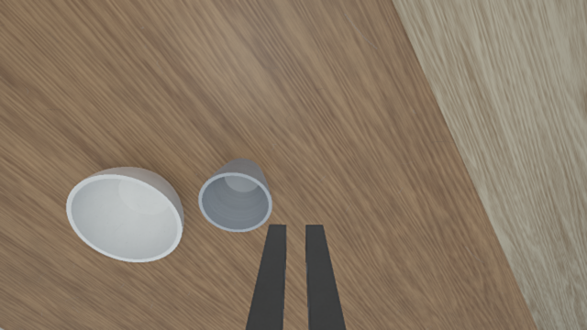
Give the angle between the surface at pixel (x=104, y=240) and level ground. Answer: 78 degrees
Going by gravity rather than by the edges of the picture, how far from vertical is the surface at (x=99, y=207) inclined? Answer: 29 degrees
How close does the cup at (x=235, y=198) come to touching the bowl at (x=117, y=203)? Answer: 2.4 cm
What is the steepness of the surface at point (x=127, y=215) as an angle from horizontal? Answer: 52 degrees
